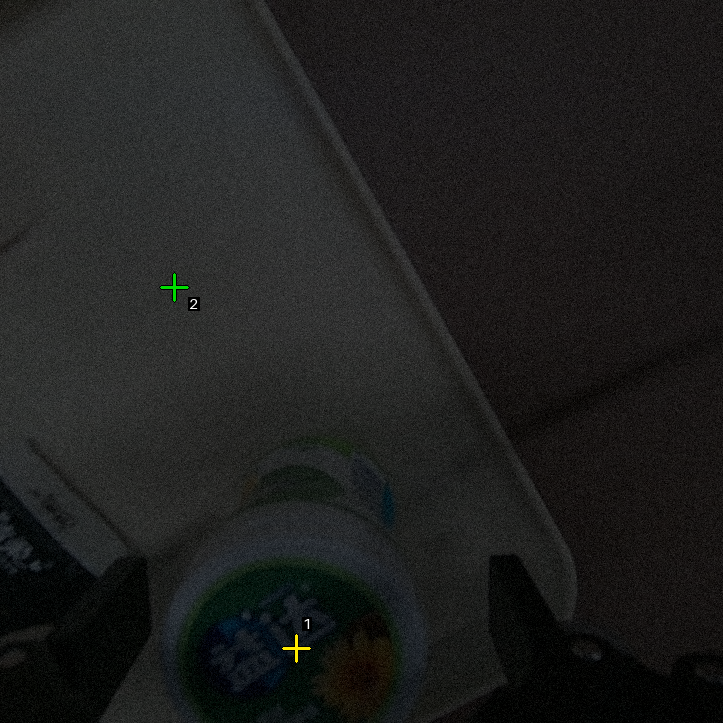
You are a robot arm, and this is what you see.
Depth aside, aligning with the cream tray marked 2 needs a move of 51 mm left and 73 mm up.
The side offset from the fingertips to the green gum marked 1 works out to 3 mm left.
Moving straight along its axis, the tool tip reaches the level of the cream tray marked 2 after 41 mm.
